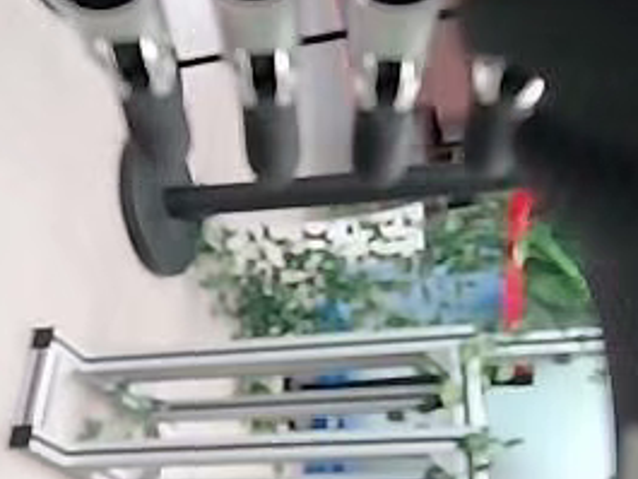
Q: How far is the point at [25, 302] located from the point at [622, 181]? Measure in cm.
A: 107.3 centimetres.
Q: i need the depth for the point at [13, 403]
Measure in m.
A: 0.981 metres.
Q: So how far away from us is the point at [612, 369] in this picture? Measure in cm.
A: 8.3 centimetres.
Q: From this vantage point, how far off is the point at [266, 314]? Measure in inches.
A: 69.2 inches.
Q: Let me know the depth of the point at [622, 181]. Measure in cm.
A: 6.9 centimetres.
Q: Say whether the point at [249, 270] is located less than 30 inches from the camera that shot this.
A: No.
